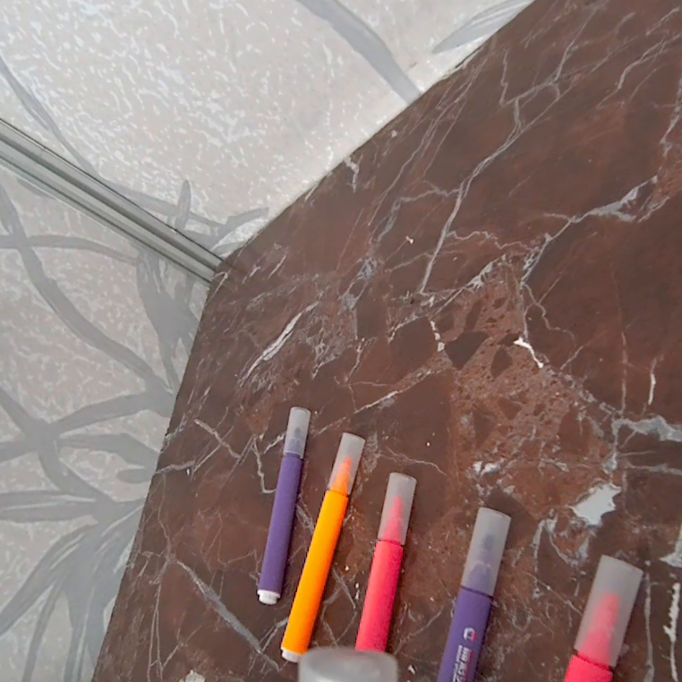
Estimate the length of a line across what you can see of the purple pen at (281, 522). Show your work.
True size ~ 13.7 cm
Endpoints: (267, 604), (301, 407)
Apparent size = sqrt((301 - 267)**2 + (604 - 407)**2) = 200 px
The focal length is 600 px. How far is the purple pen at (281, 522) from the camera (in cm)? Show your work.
Depth = focal length * true size / apparent size = 600 * 13.7 / 200 = 41.1 cm
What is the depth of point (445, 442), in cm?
34.5
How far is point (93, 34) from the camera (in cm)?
59.2
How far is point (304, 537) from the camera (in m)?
0.419
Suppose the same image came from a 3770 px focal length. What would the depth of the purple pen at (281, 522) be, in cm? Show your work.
Depth = focal length * true size / apparent size = 3770 * 13.7 / 200 = 258.2 cm
